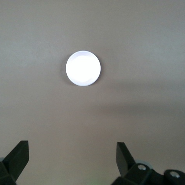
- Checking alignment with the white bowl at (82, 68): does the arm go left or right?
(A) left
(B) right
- B
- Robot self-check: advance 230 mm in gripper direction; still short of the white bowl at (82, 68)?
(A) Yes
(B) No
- A
